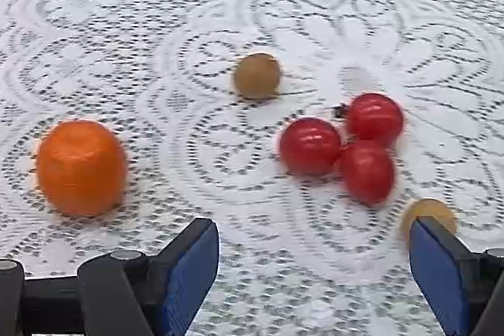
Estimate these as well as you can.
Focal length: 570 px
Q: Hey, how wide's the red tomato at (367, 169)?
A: About 26mm.
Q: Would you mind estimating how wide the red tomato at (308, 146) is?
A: 30mm
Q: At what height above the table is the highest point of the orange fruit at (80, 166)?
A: Its top is 36mm up.
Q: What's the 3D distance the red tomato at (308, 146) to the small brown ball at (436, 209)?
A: Around 69mm, point to point.
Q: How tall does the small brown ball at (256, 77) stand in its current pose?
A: Its top is 22mm up.
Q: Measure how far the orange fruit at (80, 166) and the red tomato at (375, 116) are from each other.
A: Around 149mm, point to point.
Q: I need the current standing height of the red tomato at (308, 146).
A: I'd say 24mm.
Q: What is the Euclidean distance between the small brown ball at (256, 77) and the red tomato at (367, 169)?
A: It comes to 86mm.
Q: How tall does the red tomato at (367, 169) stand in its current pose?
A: I'd say 25mm.
